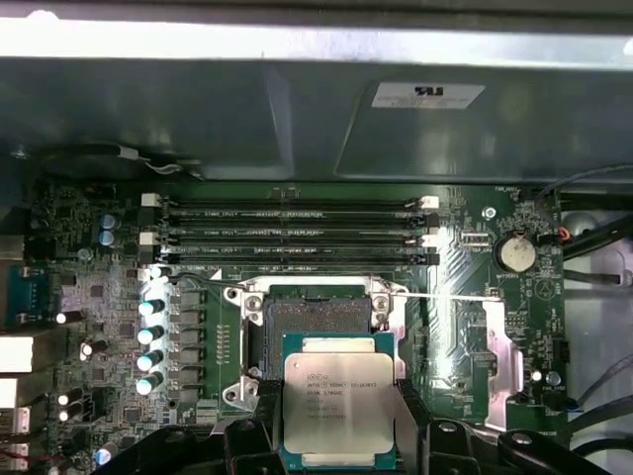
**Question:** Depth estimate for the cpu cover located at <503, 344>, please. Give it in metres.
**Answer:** 0.170 m

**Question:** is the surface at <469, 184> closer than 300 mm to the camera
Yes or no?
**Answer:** yes

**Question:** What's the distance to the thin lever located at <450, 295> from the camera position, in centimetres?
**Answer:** 22.2 cm

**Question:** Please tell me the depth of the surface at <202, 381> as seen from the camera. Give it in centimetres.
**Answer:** 21.4 cm

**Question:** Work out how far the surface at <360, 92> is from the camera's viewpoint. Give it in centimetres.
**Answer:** 11.3 cm

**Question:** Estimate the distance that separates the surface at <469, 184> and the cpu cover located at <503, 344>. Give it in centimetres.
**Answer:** 9.7 cm

